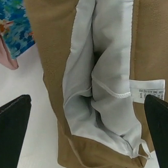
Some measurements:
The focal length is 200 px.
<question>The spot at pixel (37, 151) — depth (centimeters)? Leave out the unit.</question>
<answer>41.1</answer>
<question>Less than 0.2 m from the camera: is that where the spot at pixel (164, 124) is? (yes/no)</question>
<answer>Yes.</answer>
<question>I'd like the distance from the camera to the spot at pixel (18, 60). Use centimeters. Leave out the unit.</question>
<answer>49.9</answer>
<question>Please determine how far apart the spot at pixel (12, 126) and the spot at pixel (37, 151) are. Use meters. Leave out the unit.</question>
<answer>0.317</answer>
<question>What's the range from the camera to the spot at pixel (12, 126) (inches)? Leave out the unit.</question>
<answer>4.7</answer>
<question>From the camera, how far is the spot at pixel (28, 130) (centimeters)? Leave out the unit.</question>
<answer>42.9</answer>
